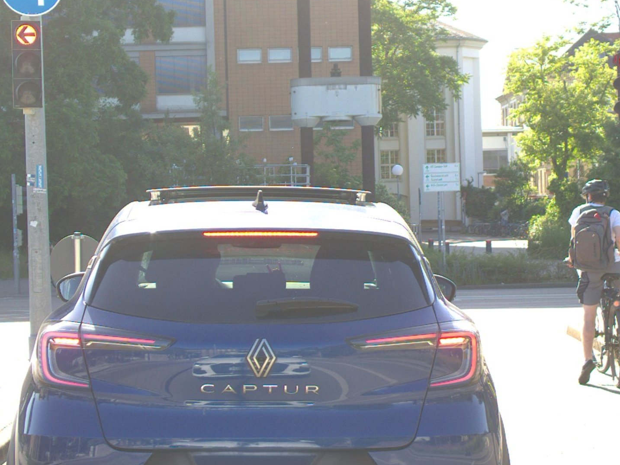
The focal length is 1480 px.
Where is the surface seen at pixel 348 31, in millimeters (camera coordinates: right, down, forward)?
(2059, -10726, 79534)

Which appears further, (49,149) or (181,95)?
(181,95)

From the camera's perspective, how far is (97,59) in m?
54.4

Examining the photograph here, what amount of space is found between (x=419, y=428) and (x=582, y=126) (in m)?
73.0

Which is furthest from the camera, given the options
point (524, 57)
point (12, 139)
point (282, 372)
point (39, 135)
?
point (524, 57)

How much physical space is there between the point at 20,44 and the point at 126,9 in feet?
27.9

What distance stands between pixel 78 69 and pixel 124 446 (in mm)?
49480

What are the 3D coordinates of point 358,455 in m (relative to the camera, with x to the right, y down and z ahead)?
(0.16, 0.73, 4.86)

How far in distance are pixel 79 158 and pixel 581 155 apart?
32599 mm

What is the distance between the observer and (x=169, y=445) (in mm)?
4822

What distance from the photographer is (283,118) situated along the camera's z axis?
3133 inches

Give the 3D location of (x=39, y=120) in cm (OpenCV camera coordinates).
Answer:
(-957, -394, 5245)

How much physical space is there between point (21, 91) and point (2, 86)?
0.73 meters

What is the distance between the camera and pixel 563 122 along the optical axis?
75.3 metres

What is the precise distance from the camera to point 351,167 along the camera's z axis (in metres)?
67.6

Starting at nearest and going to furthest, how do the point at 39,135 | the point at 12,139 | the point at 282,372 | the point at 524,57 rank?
the point at 282,372
the point at 12,139
the point at 39,135
the point at 524,57

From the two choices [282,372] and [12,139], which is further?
[12,139]

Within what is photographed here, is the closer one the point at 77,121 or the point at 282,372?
the point at 282,372

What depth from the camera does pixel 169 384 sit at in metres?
4.87

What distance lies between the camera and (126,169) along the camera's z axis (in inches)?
2137

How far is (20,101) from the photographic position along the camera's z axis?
5292 cm

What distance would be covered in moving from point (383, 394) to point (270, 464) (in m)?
0.44

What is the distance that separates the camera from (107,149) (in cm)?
5454
